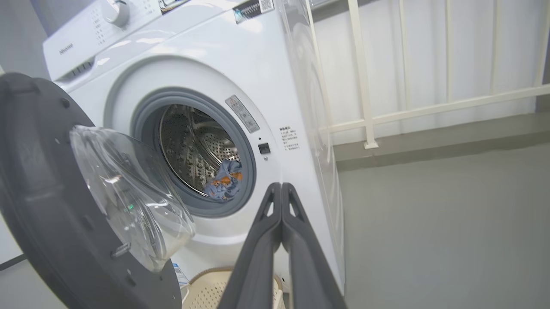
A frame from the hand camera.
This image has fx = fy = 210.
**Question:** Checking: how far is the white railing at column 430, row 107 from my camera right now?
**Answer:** 91.5 centimeters.

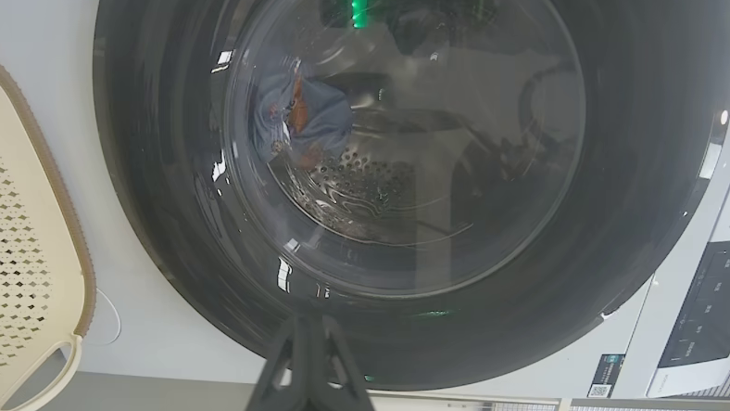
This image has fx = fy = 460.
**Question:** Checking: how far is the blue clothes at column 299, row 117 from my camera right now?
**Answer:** 40.3 centimeters.

